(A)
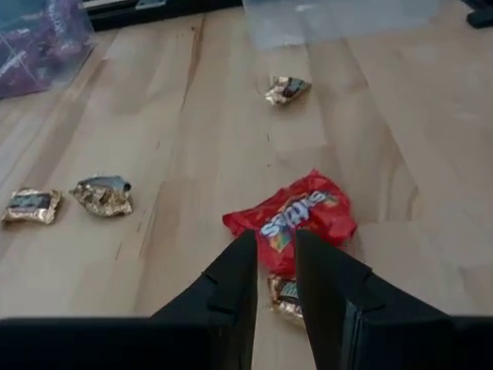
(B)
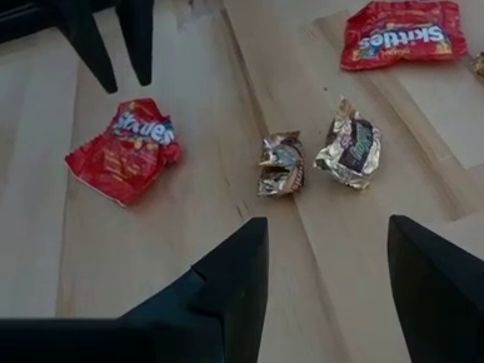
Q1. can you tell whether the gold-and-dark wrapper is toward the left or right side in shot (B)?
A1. Right.

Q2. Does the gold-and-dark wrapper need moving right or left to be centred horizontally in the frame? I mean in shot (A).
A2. Right.

